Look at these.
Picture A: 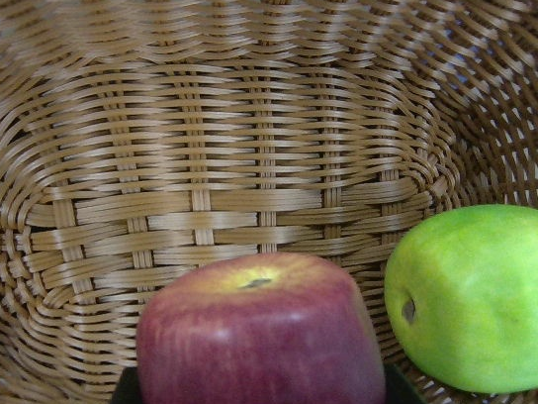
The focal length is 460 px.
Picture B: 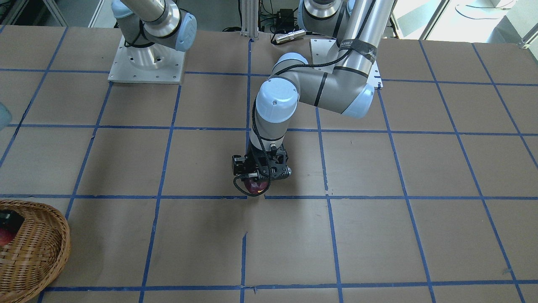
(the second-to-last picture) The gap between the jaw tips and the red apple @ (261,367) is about 1.6 inches.
